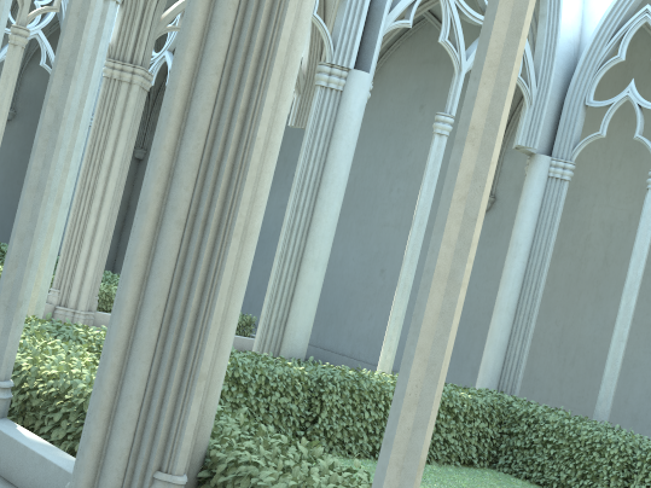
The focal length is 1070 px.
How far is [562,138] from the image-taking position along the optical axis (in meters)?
14.1

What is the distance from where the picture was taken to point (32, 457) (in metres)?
5.73

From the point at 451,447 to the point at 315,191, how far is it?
335 centimetres

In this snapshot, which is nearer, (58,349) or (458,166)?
(458,166)

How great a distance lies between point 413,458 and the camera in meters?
3.87

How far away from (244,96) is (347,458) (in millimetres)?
6706

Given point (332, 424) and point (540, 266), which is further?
point (540, 266)

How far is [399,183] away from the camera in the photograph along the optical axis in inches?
877

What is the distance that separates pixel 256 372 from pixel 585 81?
657cm

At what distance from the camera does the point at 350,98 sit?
37.6 ft

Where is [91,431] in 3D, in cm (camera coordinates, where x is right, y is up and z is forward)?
(-108, -87, 496)

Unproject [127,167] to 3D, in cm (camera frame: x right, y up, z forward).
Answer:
(-281, 109, 1537)

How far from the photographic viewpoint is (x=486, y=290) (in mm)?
20021

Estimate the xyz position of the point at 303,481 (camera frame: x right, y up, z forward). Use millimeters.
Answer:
(-106, -1169, 5253)

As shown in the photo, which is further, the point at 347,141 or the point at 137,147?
the point at 137,147

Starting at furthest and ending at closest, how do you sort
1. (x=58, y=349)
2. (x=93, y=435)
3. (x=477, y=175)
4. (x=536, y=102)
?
1. (x=536, y=102)
2. (x=58, y=349)
3. (x=93, y=435)
4. (x=477, y=175)

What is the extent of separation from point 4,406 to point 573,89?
977 cm

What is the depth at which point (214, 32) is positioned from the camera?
16.4 feet

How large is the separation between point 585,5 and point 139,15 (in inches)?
246

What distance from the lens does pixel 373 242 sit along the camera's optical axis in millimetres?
22493

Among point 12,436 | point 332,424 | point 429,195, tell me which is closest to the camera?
point 12,436

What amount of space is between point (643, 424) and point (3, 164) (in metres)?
17.6

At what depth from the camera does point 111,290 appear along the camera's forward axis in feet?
53.3
